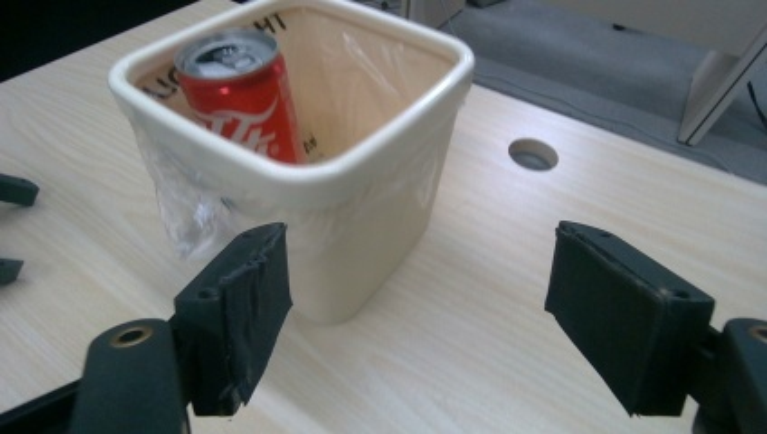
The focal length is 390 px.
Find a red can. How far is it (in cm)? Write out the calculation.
Position in the image: (230, 64)
Edges: (195, 111), (288, 90)
Apparent span = √((288 − 195)² + (111 − 90)²) = 95 px
Physical span ≈ 5.0 cm
Depth = focal length × physical span ÷ apparent span = 390 × 5.0 ÷ 95 = 20.5 cm
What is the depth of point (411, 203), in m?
0.249
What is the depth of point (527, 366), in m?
0.260
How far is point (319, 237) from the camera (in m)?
0.178
